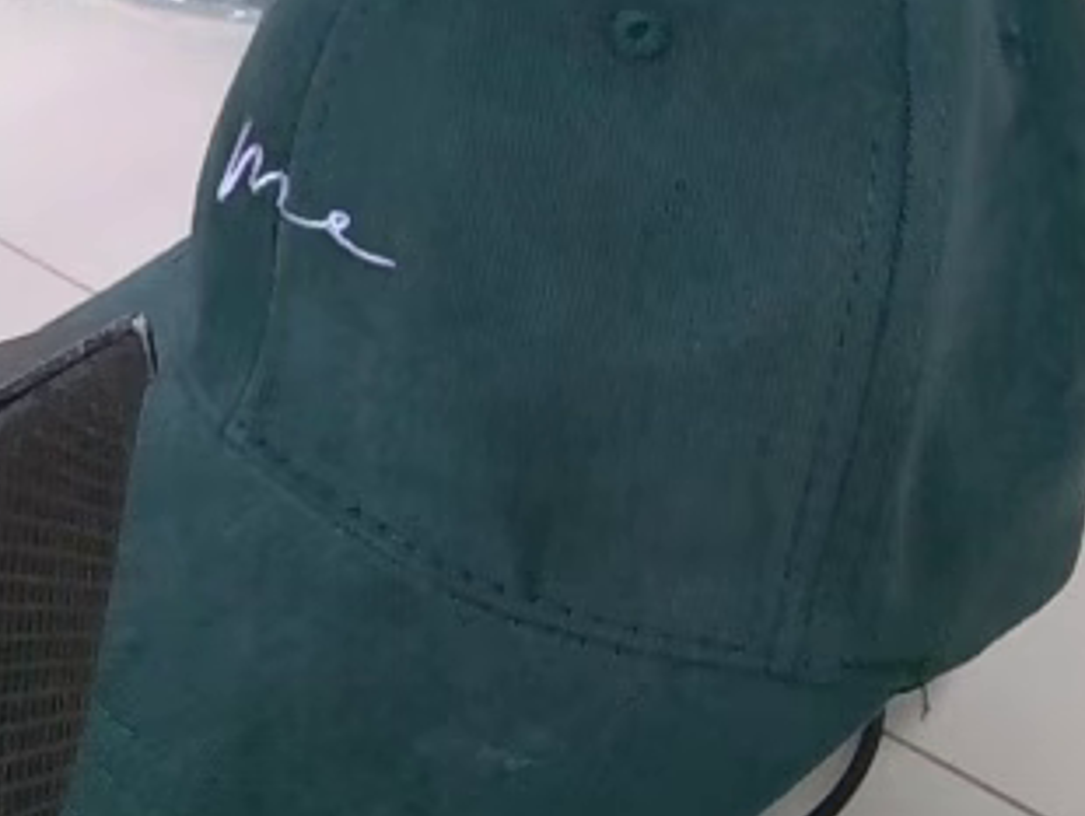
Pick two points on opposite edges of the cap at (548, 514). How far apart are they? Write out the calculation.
Real size ≈ 12.1 cm
Edge pixels: (232, 93), (765, 804)
Apparent size = √((765 - 232)² + (804 - 93)²) = 889 px
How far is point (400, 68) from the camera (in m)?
0.183
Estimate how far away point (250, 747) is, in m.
0.185
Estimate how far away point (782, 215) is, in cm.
16.8
